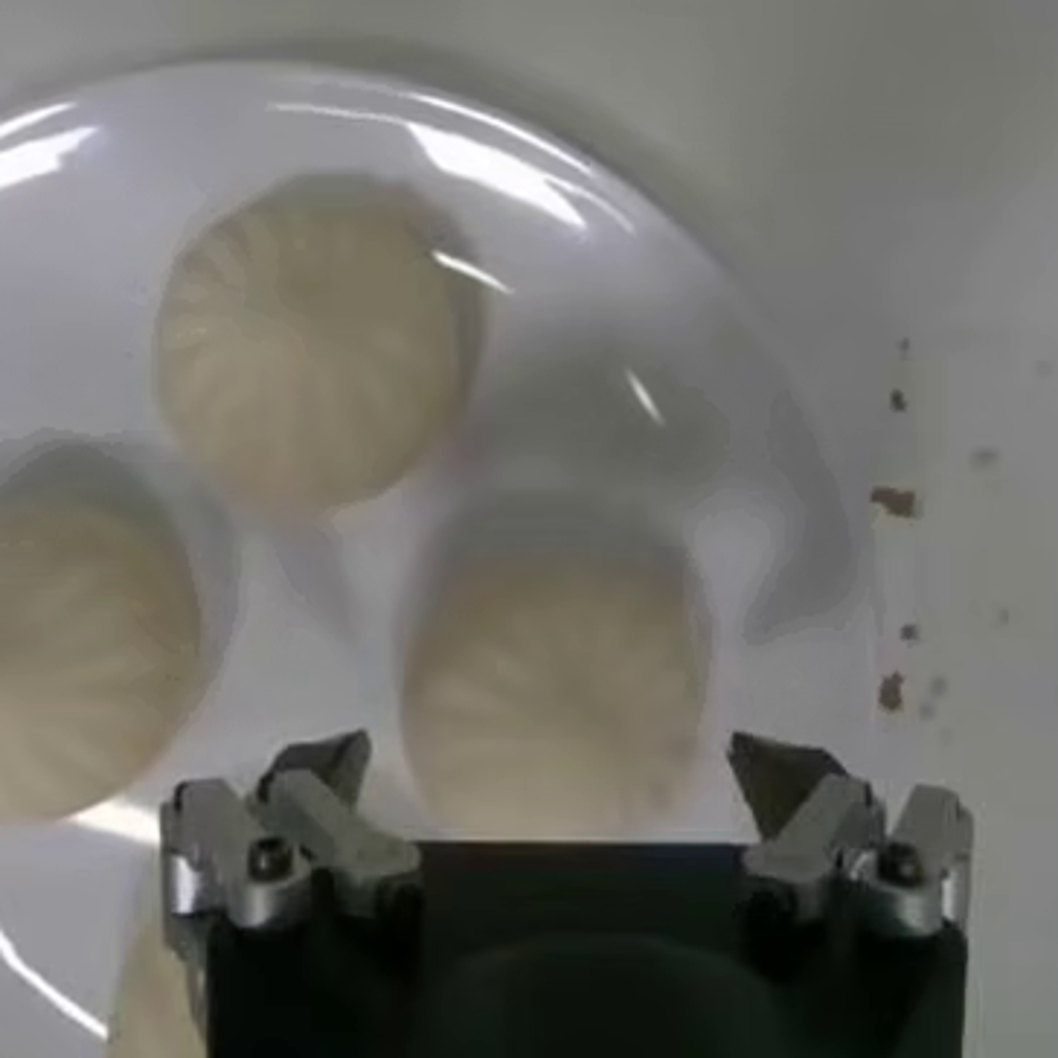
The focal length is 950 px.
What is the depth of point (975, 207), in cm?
27.5
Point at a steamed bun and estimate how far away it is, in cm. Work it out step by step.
Pixel: (306, 335)
Opposite edges: (267, 196), (343, 501)
Apparent size = sqrt((343 - 267)**2 + (501 - 196)**2) = 314 px
Real size ~ 7.9 cm
Distance from the camera = focal length * real size / apparent size = 950 * 7.9 / 314 = 23.9 cm
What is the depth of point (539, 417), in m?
0.257
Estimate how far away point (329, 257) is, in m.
0.238
